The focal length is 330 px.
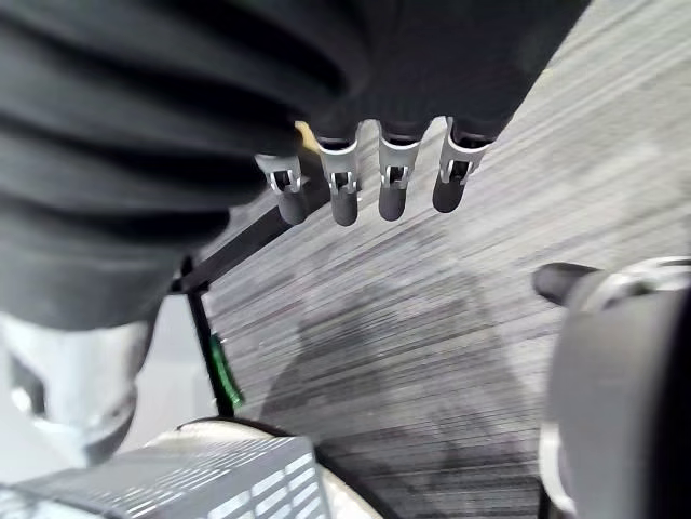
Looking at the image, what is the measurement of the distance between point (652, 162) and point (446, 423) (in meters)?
0.531

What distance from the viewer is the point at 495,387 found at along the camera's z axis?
568mm

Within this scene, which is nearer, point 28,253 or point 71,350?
point 28,253

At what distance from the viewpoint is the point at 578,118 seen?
519mm

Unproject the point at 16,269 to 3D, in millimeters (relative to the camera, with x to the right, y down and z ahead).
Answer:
(-97, -1, 98)

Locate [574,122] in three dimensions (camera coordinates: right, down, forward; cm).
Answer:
(38.2, -24.0, 52.0)

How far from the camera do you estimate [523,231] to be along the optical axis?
559 millimetres

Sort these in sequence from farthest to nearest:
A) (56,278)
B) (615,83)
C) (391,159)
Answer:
(615,83), (391,159), (56,278)

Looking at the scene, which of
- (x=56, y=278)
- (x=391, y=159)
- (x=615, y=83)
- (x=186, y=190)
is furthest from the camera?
(x=615, y=83)

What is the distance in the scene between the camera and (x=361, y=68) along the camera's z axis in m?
0.065

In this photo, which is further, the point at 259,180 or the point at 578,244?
the point at 578,244

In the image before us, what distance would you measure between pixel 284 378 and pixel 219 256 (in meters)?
0.389

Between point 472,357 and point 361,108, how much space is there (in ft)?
1.950

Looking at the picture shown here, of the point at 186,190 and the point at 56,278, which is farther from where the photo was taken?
the point at 56,278

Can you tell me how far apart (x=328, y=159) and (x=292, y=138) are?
0.091m

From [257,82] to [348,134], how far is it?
0.088 m

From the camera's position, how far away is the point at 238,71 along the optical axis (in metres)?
0.055

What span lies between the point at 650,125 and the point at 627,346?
1.677 ft

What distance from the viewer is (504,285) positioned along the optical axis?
1.862 feet

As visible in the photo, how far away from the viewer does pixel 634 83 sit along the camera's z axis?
485 millimetres

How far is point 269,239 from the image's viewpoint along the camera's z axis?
83.6cm

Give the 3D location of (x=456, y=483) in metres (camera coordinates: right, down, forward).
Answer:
(0.218, 0.386, 0.596)

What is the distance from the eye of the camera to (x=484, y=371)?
0.577 meters
